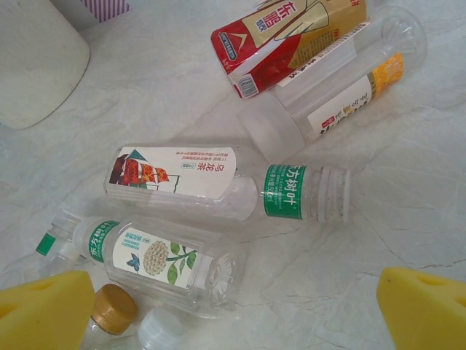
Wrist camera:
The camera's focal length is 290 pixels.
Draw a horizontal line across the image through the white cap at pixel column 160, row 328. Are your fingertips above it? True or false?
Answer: True
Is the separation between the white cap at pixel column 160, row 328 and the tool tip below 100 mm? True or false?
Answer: False
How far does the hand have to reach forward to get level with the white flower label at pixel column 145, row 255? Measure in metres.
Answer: Roughly 0.095 m
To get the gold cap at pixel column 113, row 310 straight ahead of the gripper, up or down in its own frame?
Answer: Down
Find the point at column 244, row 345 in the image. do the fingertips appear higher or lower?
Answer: Higher
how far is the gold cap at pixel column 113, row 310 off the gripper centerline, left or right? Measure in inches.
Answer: Left 3.7 in
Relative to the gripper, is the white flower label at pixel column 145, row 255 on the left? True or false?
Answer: True
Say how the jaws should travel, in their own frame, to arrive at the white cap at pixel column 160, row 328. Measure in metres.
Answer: Left 0.051 m, down 0.114 m, forward 0.066 m
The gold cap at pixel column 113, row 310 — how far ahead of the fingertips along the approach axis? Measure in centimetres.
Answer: Roughly 8.8 cm
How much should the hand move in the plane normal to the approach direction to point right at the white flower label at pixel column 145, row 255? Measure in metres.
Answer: Left 0.064 m, down 0.073 m
